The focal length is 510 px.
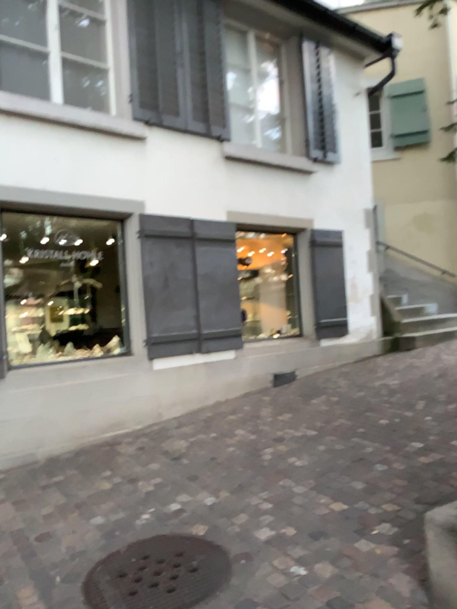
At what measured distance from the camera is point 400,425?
13.5 ft

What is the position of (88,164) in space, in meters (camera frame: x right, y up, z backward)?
(-1.28, 1.23, -4.64)

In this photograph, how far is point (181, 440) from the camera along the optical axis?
4348 millimetres

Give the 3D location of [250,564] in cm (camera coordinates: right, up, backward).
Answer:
(11, -127, -241)

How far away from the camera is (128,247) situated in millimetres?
4875

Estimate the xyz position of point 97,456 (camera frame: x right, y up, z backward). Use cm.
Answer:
(-106, -130, -413)

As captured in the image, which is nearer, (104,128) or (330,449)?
(330,449)

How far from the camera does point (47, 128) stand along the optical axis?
4414 millimetres

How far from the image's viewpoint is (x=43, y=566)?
2527 millimetres

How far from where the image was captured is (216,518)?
2945 millimetres

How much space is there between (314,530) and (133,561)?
3.12ft

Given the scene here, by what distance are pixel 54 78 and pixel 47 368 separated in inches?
97.8

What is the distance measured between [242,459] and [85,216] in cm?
265

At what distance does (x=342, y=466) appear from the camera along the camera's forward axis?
11.5ft

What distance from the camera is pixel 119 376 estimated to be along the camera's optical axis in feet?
15.6

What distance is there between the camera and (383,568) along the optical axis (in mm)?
2297

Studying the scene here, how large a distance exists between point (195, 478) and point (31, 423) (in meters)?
1.56

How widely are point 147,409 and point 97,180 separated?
7.24ft

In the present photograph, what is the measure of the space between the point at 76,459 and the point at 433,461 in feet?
8.89
